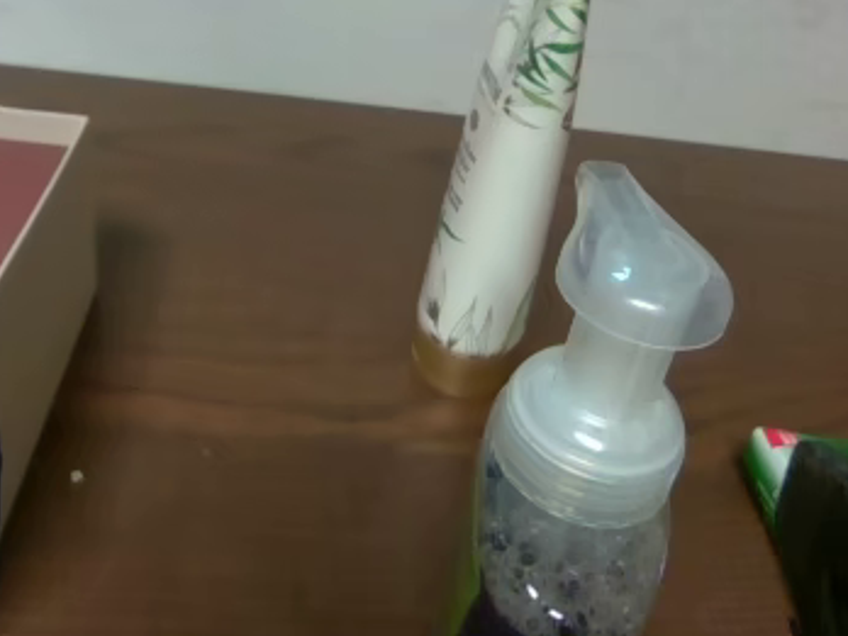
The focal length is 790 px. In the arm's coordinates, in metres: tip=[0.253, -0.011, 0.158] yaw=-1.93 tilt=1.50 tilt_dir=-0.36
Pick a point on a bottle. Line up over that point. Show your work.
Bottle: pixel (583, 432)
Spot straight below the gripper: below the picture
Error right in the picture ≈ 0.046 m
Error up in the picture ≈ 0.057 m
Picture right, in the arm's axes = (cos(yaw), sin(yaw)) = (cos(-1.93), sin(-1.93)) = (-0.352, -0.936)
Picture up, in the arm's axes = (-sin(yaw), cos(yaw)) = (0.936, -0.352)
Move = error right × picture right + error up × picture up = 0.046 × (-0.352, -0.936) + 0.057 × (0.936, -0.352) = (0.037, -0.063) m
New position = tip + move = (0.253, -0.011) + (0.037, -0.063) = (0.290, -0.074) m
Distance to move = √(0.037² + (-0.063)²) = 0.073 m
Already lined up (within 0.02 m)? 0.073 ≥ 0.02, so no
